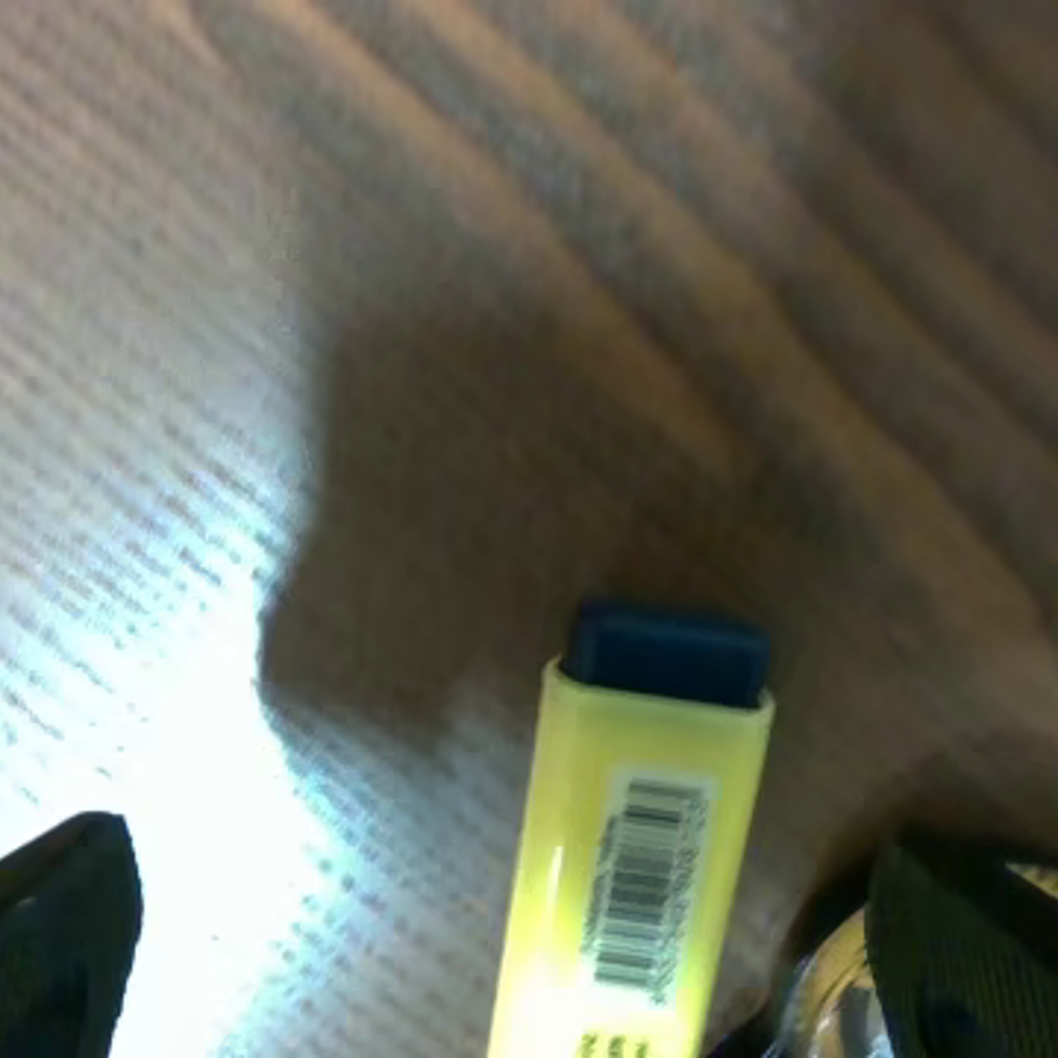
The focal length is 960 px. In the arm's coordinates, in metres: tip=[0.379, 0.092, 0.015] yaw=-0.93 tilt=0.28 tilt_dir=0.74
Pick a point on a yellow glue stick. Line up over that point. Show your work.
Yellow glue stick: pixel (650, 865)
Going straight down, the gripper lands at: (492, 760)
Offset right in the image ≈ 0.017 m
Offset up in the image ≈ -0.005 m
Image right, in the arm's axes = (cos(yaw), sin(yaw)) = (cos(-0.93), sin(-0.93)) = (0.598, -0.802)
Image up, in the arm's axes = (-sin(yaw), cos(yaw)) = (0.802, 0.598)
Move = offset right · image right + offset up · image up = 0.017 · (0.598, -0.802) + (-0.005) · (0.802, 0.598) = (0.006, -0.017) m
Goal = tip + move = (0.379, 0.092) + (0.006, -0.017) = (0.385, 0.075) m
Length of the move = √(0.006² + (-0.017)²) = 0.018 m
Already lined up (within 0.02 m)? 0.018 < 0.02, so yes
